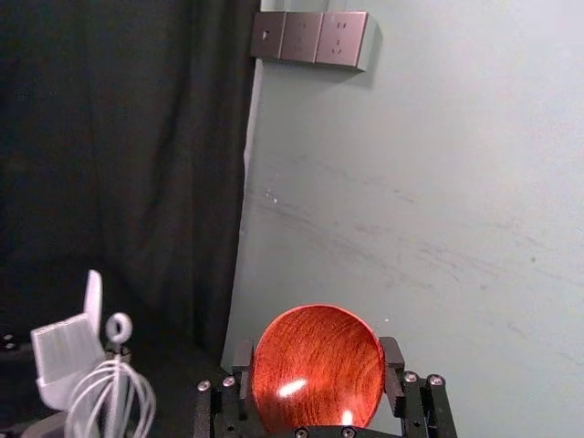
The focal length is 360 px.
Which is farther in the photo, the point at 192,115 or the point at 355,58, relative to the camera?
the point at 192,115

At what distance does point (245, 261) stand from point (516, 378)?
611 millimetres

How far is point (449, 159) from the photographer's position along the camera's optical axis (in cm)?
58.5

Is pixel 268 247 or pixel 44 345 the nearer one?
pixel 44 345

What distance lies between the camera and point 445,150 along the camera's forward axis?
586 mm

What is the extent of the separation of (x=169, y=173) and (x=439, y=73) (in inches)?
22.40

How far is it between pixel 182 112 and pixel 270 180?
0.784ft

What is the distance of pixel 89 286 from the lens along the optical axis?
0.820ft

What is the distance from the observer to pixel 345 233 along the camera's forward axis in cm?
72.7

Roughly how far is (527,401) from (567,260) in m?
0.24

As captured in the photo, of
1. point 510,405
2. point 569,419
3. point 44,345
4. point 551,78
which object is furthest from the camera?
point 510,405

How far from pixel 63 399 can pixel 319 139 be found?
0.62m

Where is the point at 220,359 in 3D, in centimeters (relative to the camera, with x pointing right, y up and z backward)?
(-20.3, -39.7, -102.2)

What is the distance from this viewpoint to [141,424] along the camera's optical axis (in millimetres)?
210

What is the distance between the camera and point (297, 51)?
0.70m

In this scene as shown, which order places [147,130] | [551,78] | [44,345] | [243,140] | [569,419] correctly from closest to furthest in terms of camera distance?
[44,345]
[551,78]
[569,419]
[147,130]
[243,140]

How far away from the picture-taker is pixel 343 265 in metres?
0.74

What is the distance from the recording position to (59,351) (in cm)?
21.0

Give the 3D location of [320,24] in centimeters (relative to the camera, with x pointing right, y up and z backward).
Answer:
(5.4, 36.1, -65.9)

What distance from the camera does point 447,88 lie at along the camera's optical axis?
57.1 centimetres

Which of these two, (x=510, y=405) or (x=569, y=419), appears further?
(x=510, y=405)

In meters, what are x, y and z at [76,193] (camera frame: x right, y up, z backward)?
(-0.427, 0.052, -0.707)

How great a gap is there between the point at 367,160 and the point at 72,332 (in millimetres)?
565
